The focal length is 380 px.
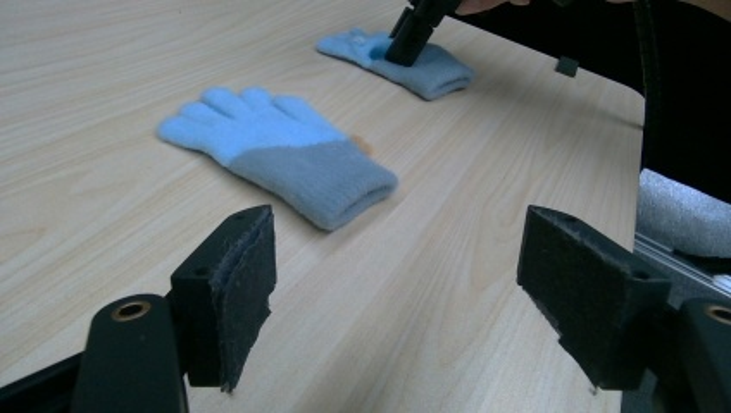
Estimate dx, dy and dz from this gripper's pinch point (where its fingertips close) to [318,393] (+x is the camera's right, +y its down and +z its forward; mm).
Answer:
(-27, 59, 20)

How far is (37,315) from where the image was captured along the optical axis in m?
0.135

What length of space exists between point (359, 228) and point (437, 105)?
0.149m

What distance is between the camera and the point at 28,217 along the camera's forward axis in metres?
0.162

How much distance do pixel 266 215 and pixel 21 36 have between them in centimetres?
29.6

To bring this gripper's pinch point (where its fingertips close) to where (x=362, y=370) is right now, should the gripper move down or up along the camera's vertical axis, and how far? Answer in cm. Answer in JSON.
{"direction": "down", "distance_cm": 5.5}

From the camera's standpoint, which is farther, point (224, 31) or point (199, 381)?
point (224, 31)

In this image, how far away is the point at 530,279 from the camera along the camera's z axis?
94 millimetres

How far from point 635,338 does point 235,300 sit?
0.076 metres

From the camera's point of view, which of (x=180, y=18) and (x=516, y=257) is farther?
(x=180, y=18)

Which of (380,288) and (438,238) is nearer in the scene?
(380,288)

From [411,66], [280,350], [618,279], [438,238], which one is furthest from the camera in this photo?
[411,66]

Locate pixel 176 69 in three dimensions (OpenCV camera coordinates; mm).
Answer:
(-135, -98, 265)

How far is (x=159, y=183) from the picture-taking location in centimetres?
18.9

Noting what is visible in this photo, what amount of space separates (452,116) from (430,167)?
0.073 metres

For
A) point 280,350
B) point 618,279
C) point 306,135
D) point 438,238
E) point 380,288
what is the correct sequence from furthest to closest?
point 306,135 > point 438,238 > point 380,288 > point 280,350 > point 618,279

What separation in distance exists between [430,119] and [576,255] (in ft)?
0.697

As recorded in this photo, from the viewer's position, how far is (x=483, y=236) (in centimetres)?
20.2

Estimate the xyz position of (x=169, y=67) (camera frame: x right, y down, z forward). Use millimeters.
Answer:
(-139, -99, 264)

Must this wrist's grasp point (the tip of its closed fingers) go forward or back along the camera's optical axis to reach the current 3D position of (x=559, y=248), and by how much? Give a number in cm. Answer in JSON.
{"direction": "back", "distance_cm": 3.0}

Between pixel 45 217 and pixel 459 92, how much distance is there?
0.940 feet

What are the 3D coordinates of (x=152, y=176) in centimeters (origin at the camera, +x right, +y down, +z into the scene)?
(-11.0, -1.6, 19.1)

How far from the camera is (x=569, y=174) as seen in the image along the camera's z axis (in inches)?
10.13

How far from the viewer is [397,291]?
168mm

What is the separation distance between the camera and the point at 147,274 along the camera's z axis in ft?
0.505

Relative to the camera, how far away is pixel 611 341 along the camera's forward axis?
0.069 m

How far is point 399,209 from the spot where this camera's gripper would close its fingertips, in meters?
0.093
